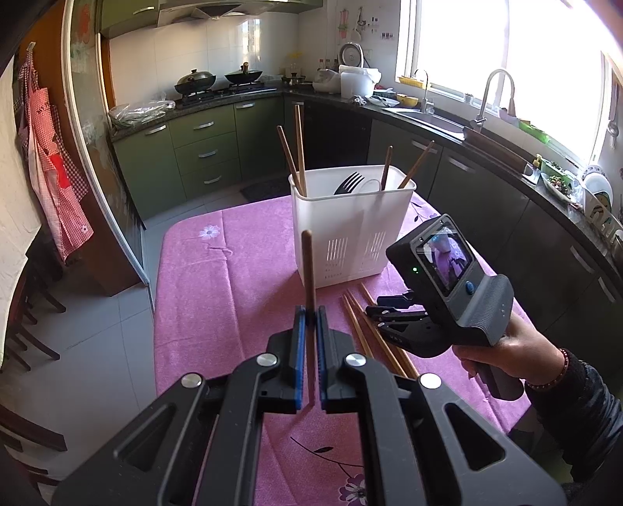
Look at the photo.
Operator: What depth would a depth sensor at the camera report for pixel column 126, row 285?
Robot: 1.138 meters
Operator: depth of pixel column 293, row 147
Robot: 1.733 meters
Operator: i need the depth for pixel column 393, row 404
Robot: 0.058 meters
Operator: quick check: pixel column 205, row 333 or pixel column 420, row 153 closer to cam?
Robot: pixel column 205, row 333
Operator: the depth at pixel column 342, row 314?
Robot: 0.318 meters
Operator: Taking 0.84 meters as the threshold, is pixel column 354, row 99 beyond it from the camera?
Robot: yes
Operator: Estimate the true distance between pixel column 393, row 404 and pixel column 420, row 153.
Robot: 1.060 meters
